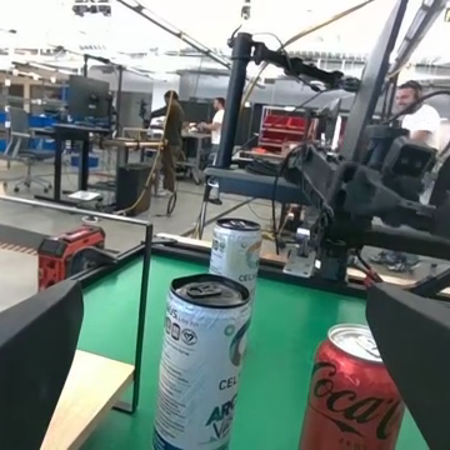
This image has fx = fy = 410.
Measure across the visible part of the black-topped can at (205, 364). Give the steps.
True size ≈ 5.3 cm
Edges: (161, 359), (240, 369)
Apparent size = √((240 - 161)² + (369 - 359)²) = 80 px
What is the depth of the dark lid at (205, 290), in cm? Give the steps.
True size ≈ 5.2 cm
Edges: (171, 287), (249, 294)
Apparent size = √((249 - 171)² + (294 - 287)²) = 78 px
Depth = focal length · true size / apparent size = 410 · 5.2 / 78 = 27.3 cm
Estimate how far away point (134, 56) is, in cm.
507.2
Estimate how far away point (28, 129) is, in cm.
496.5
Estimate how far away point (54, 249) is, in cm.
231.7
